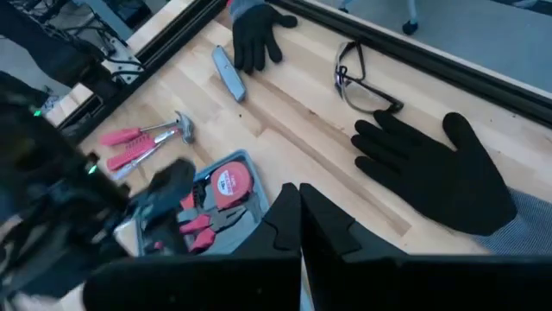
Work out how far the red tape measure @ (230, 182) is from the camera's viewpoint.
15.5 inches.
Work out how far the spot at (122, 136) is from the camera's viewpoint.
20.7 inches.
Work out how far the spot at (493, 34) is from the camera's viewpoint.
45.7 inches.
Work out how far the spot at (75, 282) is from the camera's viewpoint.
8.3 inches.
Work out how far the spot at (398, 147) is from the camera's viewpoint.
13.5 inches.
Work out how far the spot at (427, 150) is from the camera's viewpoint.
13.0 inches.
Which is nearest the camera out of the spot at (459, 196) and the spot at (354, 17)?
The spot at (459, 196).
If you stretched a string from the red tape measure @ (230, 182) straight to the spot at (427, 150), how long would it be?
10.0 inches.
